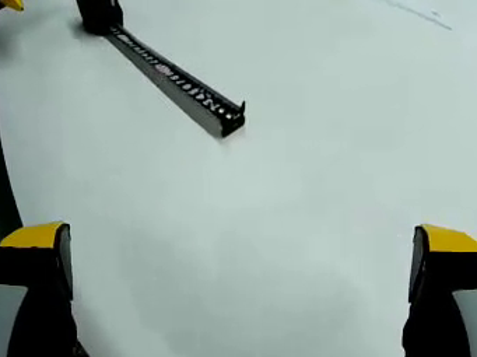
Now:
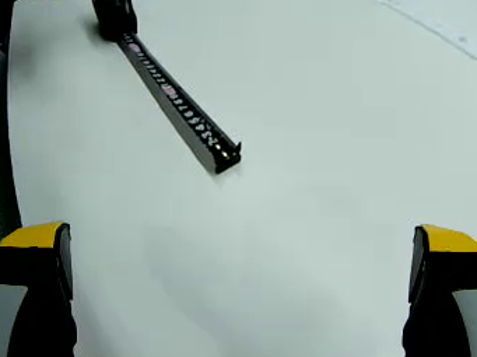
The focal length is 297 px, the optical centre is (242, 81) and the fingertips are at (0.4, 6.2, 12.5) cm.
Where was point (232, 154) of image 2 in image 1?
[236, 115]
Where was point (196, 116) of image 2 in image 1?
[195, 88]
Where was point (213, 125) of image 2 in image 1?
[213, 93]
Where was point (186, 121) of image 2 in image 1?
[185, 92]
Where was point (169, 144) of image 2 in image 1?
[169, 117]
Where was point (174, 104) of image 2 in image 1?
[170, 79]
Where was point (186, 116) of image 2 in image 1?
[185, 89]
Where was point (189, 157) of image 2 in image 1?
[191, 125]
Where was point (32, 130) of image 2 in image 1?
[24, 124]
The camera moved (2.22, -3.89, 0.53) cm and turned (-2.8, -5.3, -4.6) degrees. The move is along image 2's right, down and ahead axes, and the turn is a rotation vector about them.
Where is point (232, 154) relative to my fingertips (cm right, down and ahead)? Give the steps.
Same point in image 1: (236, 115)
Lens distortion: small
With the camera's turn undone = (236, 115) rotated by (2.8, 5.3, 4.6) degrees = (261, 101)
Parallax in y = 101 - 154 = -53 px
Pixels from centre = 101 - 81 = 20 px
Depth = (focal length · move down - pixels from centre · move ahead) / parallax = (297 · (-3.89) - 20 · 0.53) / (-53) = (-1155.33 - 10.6) / (-53) = -1165.93 / (-53) = 22.0 cm
Right of the camera = (x - centre x) · depth / focal length = (232 - 242) · 22.0 / 297 = -0.7 cm
Down from the camera = (y - centre y) · depth / focal length = (154 - 81) · 22.0 / 297 = 5.4 cm
From the fingertips = (right, down, depth) - fingertips = (-0.7, 5.4, 22.0) - (0.4, 6.2, 12.5) = (-1.1, -0.8, 9.5) cm
Between the fingers? no
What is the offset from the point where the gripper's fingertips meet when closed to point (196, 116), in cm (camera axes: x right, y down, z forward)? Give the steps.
Same point in image 1: (195, 88)
Lens distortion: small
With the camera's turn undone = (195, 88) rotated by (2.8, 5.3, 4.6) degrees = (223, 71)
Parallax in y = 71 - 116 = -45 px
Pixels from centre = 71 - 81 = -10 px
Depth = (focal length · move down - pixels from centre · move ahead) / parallax = (297 · (-3.89) - (-10) · 0.53) / (-45) = (-1155.33 - (-5.3)) / (-45) = -1150.03 / (-45) = 25.6 cm
Right of the camera = (x - centre x) · depth / focal length = (196 - 242) · 25.6 / 297 = -4.0 cm
Down from the camera = (y - centre y) · depth / focal length = (116 - 81) · 25.6 / 297 = 3.0 cm
From the fingertips = (right, down, depth) - fingertips = (-4.0, 3.0, 25.6) - (0.4, 6.2, 12.5) = (-4.4, -3.2, 13.1) cm
Between the fingers? no
